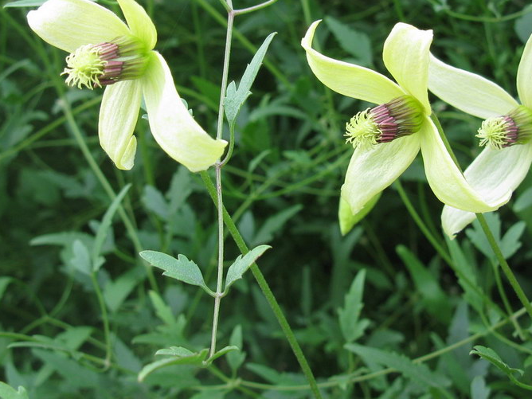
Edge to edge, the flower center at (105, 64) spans 8 mm.
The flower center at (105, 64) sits 206 mm from the camera.
